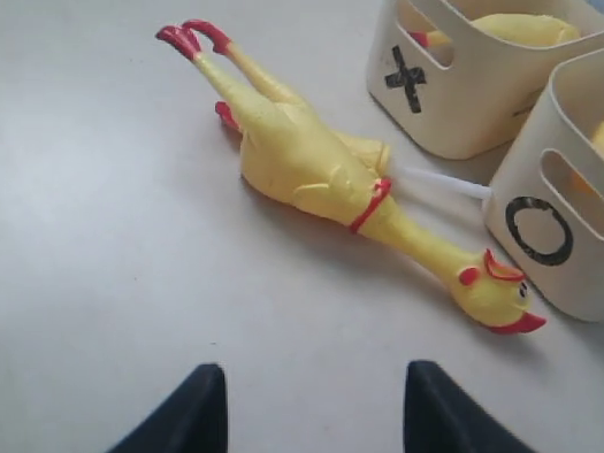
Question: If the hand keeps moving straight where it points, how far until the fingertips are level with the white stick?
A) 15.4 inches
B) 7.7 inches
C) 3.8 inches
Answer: A) 15.4 inches

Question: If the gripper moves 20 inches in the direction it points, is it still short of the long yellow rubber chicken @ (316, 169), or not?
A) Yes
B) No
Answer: B) No

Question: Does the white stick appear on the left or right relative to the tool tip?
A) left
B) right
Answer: B) right

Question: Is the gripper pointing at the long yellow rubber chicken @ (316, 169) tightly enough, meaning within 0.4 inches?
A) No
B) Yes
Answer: A) No

